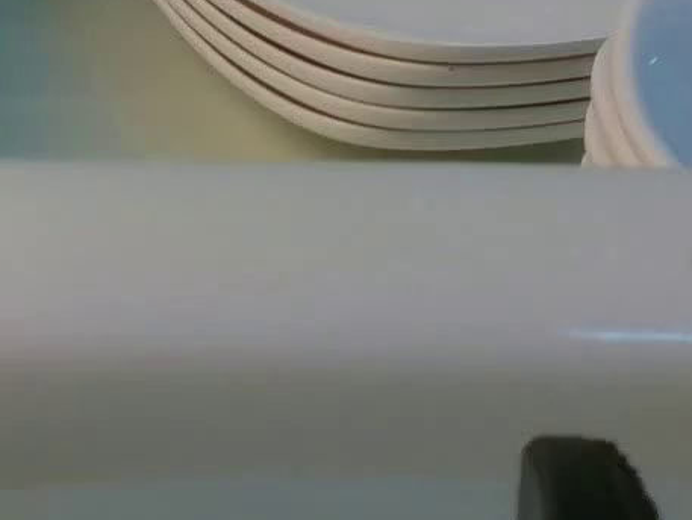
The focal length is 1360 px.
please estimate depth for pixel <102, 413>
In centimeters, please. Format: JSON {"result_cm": 12.3}
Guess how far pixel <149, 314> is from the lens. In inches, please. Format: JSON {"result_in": 4.7}
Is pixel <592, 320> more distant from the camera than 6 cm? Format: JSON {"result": true}
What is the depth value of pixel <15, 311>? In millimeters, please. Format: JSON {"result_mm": 115}
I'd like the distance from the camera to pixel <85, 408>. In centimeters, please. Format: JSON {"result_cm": 12.3}
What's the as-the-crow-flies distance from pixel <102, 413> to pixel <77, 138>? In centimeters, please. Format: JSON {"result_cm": 27.5}
